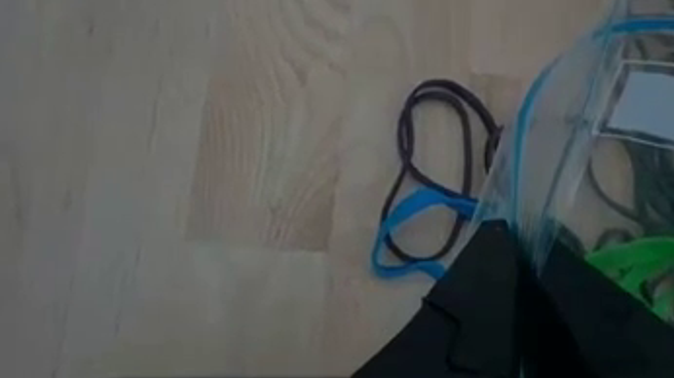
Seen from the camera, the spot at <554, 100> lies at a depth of 21.8 centimeters.
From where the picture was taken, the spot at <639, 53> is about 22.5 centimeters away.
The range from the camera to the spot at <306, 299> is 19.7 centimeters.
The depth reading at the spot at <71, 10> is 21.0 centimeters.
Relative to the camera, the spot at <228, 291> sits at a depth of 19.6 centimeters.
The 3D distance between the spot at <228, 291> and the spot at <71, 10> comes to 10.0 centimeters.
